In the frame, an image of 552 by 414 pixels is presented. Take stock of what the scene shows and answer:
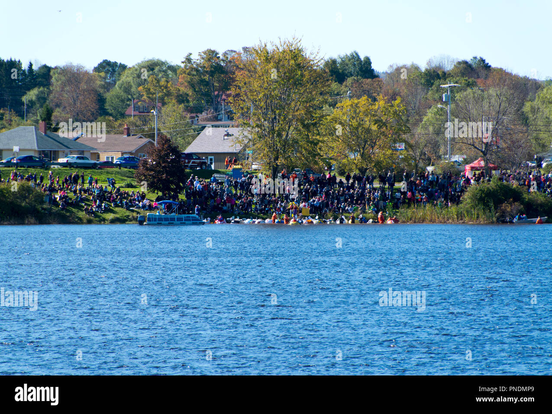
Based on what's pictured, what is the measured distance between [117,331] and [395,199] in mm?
45232

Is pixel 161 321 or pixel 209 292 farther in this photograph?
pixel 209 292

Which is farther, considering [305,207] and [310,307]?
[305,207]

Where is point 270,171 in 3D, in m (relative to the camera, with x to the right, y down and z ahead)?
(-0.69, -4.40, 72.81)

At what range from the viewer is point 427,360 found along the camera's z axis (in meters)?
18.8

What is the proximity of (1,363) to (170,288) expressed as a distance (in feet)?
44.6

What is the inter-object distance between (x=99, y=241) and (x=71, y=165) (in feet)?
91.3

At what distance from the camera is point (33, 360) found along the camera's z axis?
18.6 meters

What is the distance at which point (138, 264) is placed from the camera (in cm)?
3991

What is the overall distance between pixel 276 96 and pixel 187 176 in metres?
14.6

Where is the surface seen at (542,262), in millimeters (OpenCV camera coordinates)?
(18335, 3794, 40672)

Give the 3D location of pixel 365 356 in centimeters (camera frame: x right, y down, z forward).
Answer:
(291, 486, 1926)

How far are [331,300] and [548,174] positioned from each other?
51759 millimetres

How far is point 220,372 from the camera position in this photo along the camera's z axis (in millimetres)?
17621

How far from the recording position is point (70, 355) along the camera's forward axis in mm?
19139

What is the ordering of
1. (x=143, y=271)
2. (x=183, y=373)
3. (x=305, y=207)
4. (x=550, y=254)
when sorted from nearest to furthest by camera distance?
(x=183, y=373) < (x=143, y=271) < (x=550, y=254) < (x=305, y=207)

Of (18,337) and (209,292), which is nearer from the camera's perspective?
(18,337)

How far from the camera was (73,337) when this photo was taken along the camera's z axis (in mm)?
21278

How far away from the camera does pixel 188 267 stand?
38.8m

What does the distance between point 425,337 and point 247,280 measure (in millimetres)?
13997

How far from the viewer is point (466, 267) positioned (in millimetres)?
38970
